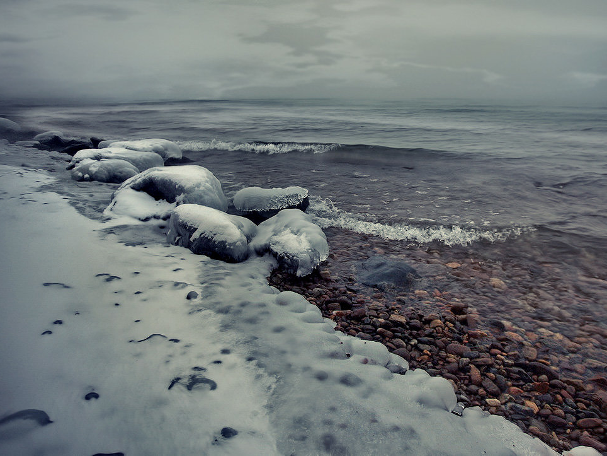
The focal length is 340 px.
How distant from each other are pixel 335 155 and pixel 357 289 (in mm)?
7605

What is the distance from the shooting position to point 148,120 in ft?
66.1

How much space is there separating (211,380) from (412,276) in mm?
2344

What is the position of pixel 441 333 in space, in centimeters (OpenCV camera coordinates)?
(105, 81, 261)

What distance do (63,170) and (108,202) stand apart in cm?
255

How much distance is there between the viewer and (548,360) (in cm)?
239

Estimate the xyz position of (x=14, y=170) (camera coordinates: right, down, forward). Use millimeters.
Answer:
(-4380, -867, 5144)

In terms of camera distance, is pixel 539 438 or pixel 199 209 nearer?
pixel 539 438

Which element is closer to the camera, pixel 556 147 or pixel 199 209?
pixel 199 209

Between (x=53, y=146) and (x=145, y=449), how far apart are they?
10.6 m

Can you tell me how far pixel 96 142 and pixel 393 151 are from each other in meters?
8.95

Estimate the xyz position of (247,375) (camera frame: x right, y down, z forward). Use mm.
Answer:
(-288, 752, 1739)

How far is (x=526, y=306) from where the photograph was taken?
2.99m

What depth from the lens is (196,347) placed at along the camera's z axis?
1888 millimetres

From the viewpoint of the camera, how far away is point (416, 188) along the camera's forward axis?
6.83 metres

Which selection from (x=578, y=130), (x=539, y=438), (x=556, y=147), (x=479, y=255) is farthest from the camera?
(x=578, y=130)

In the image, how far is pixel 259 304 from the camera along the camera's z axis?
243 centimetres

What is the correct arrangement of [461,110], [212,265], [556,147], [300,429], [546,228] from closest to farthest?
1. [300,429]
2. [212,265]
3. [546,228]
4. [556,147]
5. [461,110]

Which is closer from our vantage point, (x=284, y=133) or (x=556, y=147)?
(x=556, y=147)

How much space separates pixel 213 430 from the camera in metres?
1.42

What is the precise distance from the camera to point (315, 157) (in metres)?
9.92

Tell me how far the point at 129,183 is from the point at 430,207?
4513mm

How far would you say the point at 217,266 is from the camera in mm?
2970
